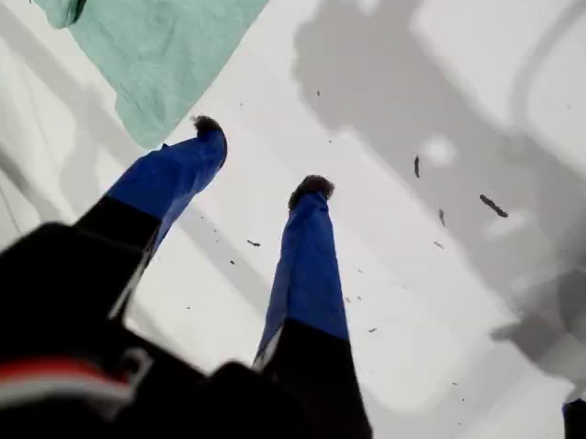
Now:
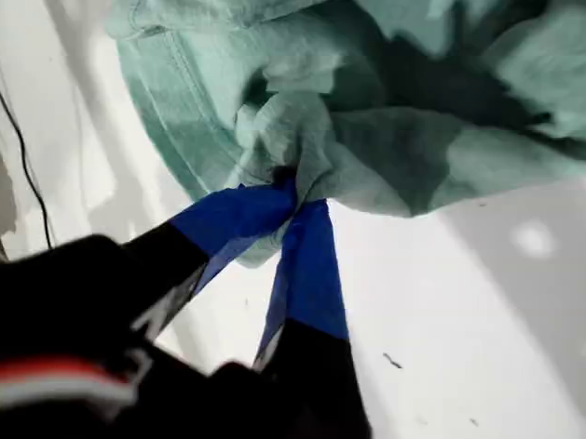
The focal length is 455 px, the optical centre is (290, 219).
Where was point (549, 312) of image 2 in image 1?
[286, 132]
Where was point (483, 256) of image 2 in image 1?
[241, 115]
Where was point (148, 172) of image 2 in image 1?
[56, 190]
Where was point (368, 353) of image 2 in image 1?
[231, 240]
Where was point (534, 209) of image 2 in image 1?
[242, 65]
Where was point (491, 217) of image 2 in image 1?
[230, 85]
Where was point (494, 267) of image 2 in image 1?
[248, 119]
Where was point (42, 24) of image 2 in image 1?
out of view
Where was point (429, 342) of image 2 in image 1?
[253, 203]
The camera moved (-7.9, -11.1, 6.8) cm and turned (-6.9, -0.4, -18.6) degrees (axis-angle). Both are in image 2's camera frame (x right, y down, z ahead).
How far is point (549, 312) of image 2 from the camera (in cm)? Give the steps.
Match in image 1: (286, 132)
Lens distortion: small
Without the rotation = (286, 132) rotated by (6.9, 0.4, 18.6) degrees = (327, 78)
Disparity in y = 78 − 312 = -234 px
Pixels from centre = 78 − 219 = -141 px
Depth = (focal length × move down − pixels from centre × move ahead) ÷ disparity = (455 × (-11.1) − (-141) × 6.8) ÷ (-234) = (-5050.5 − (-958.8)) ÷ (-234) = -4091.7 ÷ (-234) = 17.5 cm
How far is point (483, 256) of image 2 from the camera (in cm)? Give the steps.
Match in image 1: (241, 115)
Lens distortion: small
Without the rotation = (241, 115) rotated by (6.9, 0.4, 18.6) degrees = (288, 46)
Disparity in y = 46 − 256 = -210 px
Pixels from centre = 46 − 219 = -173 px
Depth = (focal length × move down − pixels from centre × move ahead) ÷ disparity = (455 × (-11.1) − (-173) × 6.8) ÷ (-210) = (-5050.5 − (-1176.4)) ÷ (-210) = -3874.1 ÷ (-210) = 18.4 cm
